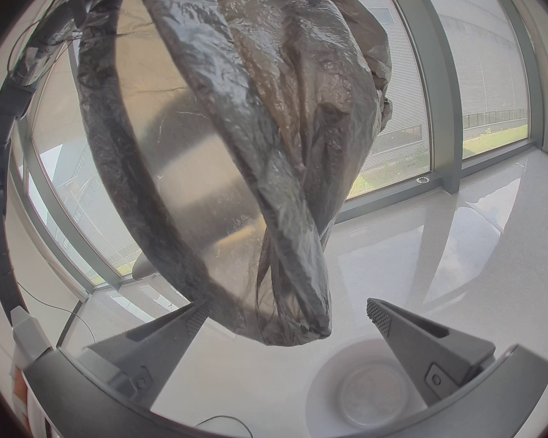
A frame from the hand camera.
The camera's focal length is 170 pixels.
[request] Depth of the spot at pixel (344, 330) from the viewer? [cm]
[reply] Roughly 41.1 cm.
[request] Depth of the spot at pixel (365, 276) from the viewer? [cm]
[reply] Roughly 51.7 cm.
[request] Depth of the spot at pixel (151, 278) from the viewer? [cm]
[reply] Roughly 34.4 cm.
[request] Depth of the spot at pixel (408, 166) from the viewer? [cm]
[reply] Roughly 67.8 cm.
[request] Depth of the spot at pixel (383, 181) from the viewer? [cm]
[reply] Roughly 74.1 cm.
[request] Depth of the spot at pixel (376, 282) from the viewer? [cm]
[reply] Roughly 48.0 cm.
[request] Estimate how far from the lens the spot at pixel (427, 296) is. [cm]
[reply] The depth is 34.7 cm.
